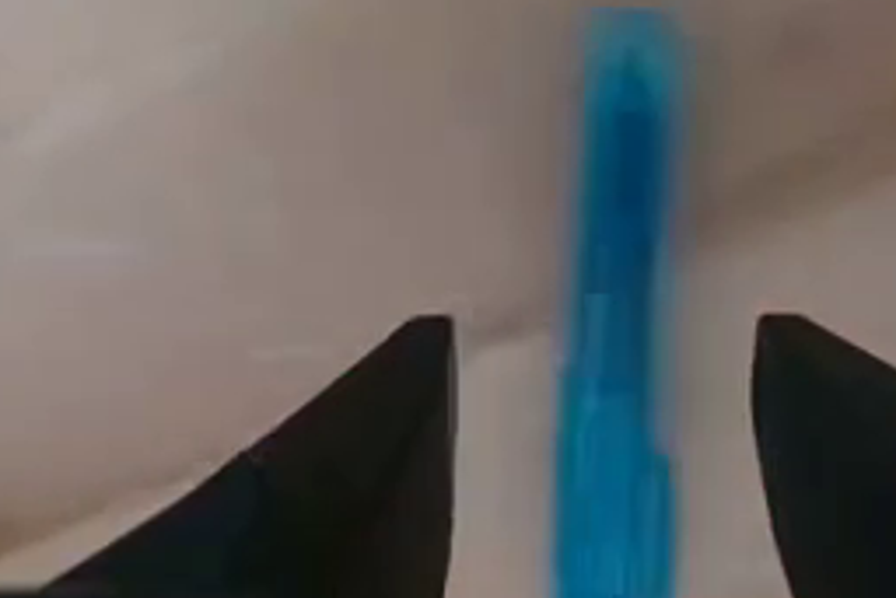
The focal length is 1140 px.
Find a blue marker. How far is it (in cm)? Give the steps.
Pixel: (614, 459)
Endpoints: (564, 355), (666, 357)
Span in pixels = √((666 - 564)² + (357 - 355)²) = 102 px
Real span ≈ 1.2 cm
Depth = focal length · real span / span in pixels = 1140 · 1.2 / 102 = 13.4 cm
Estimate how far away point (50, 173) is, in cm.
13.9
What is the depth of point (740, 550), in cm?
14.8
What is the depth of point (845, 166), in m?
0.124
